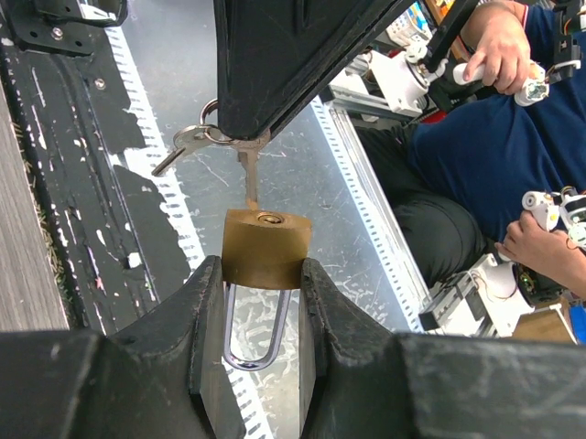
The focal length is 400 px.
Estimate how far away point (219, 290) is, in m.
0.122
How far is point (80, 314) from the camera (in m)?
0.292
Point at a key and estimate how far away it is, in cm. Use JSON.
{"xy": [189, 139], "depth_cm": 13.7}
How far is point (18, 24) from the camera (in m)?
0.341
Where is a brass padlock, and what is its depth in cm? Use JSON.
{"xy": [267, 237], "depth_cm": 13.1}
